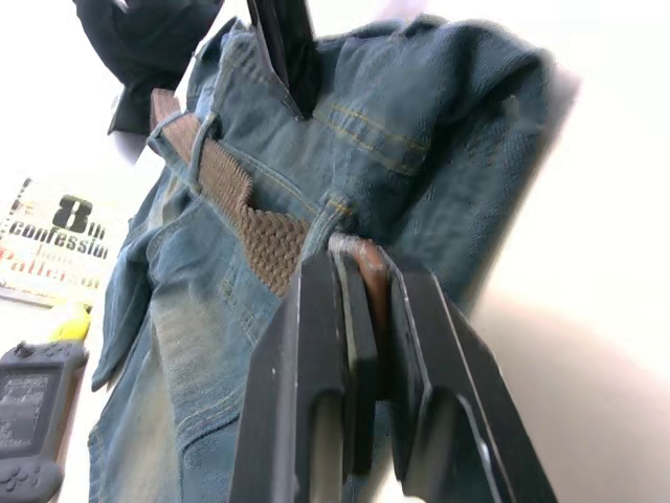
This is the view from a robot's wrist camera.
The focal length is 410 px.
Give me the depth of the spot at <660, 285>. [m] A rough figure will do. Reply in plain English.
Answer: Depth: 0.08 metres.
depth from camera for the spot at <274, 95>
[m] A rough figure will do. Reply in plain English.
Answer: 0.25 metres.
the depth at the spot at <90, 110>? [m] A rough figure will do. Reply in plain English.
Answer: The depth is 0.95 metres.
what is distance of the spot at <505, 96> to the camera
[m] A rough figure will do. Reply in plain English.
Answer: Depth: 0.13 metres.
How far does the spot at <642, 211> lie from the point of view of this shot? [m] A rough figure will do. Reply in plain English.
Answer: Close to 0.09 metres.
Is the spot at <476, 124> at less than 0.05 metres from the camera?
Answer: no
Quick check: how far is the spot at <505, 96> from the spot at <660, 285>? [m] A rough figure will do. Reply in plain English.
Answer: Best guess: 0.07 metres.
